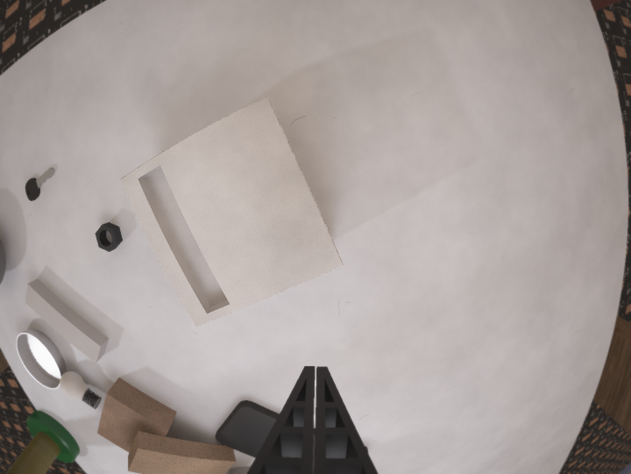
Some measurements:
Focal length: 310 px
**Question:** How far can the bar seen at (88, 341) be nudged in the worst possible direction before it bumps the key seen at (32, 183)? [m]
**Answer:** 0.077

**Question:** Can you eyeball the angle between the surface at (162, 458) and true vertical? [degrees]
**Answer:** 68

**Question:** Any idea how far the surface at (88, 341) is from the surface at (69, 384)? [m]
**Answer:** 0.071

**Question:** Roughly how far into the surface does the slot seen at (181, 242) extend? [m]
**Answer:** 0.010

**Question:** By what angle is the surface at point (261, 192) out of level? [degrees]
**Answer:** 0

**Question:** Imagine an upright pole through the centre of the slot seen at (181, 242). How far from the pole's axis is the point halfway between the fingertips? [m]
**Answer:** 0.084

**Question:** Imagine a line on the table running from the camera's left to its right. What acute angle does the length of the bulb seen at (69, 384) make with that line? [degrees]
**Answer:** 32

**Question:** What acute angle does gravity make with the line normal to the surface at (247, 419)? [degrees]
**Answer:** 0

